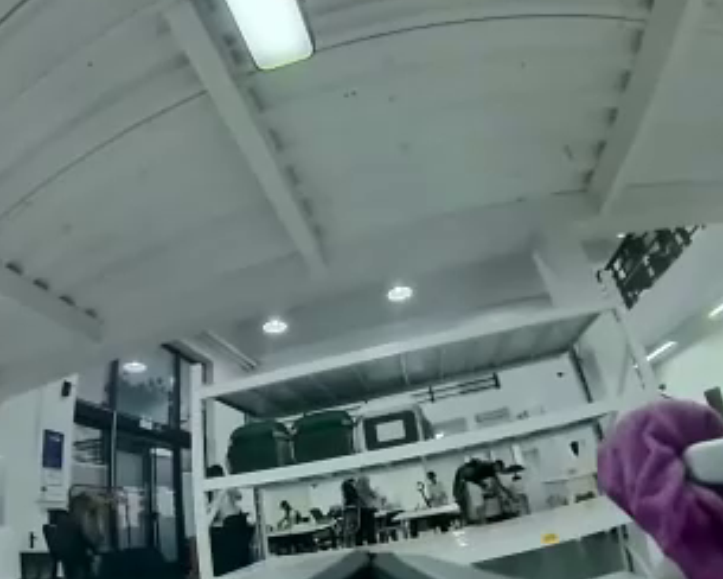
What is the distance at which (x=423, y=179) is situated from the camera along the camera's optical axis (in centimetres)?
211.8

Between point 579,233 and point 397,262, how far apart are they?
1.256 meters

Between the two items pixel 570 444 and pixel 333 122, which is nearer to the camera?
pixel 333 122

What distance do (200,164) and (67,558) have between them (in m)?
3.560

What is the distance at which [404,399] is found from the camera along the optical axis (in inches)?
59.34

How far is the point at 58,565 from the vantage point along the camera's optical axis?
6.718 feet

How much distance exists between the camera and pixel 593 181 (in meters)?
2.200

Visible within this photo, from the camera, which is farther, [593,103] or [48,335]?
[48,335]

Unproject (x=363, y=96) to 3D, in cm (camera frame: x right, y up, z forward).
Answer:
(1.2, 90.0, 164.5)

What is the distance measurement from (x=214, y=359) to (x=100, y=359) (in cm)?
480.3

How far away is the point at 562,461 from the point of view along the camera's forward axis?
13.736ft

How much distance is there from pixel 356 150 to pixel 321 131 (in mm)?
219

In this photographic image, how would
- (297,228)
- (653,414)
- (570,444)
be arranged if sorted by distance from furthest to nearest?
(570,444) > (297,228) > (653,414)

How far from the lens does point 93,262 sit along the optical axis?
2074 millimetres

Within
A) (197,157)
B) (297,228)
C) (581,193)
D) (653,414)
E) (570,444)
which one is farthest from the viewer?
(570,444)

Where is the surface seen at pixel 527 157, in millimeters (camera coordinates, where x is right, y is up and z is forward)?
(967, 813, 2060)

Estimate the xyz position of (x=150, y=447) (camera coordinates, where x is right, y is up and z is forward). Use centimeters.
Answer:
(-359.8, -249.4, 508.0)

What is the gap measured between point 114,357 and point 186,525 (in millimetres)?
4402

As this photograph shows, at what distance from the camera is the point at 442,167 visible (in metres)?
2.063

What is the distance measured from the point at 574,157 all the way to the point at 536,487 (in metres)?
4.679

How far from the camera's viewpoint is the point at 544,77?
64.10 inches

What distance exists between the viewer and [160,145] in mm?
1604

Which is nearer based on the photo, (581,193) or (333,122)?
(333,122)
